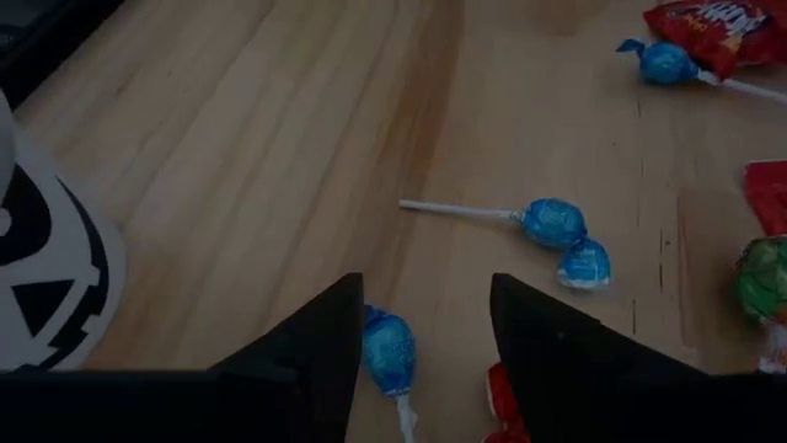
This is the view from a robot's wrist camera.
**the blue lollipop seen at (387, 351) relative to the jaws, all three axes please
Measure in cm. Count right and down and forward as positive.**
(-1.3, 3.3, 1.8)

**how far left or right do the fingers have to go to be in line with the white bucket seen at (42, 266)
Measure in cm. Use signs: + is right.**
-13.3

**How much reach is still needed along the approach axis to get level with the white bucket seen at (42, 266)? Measure in cm.**
2.6

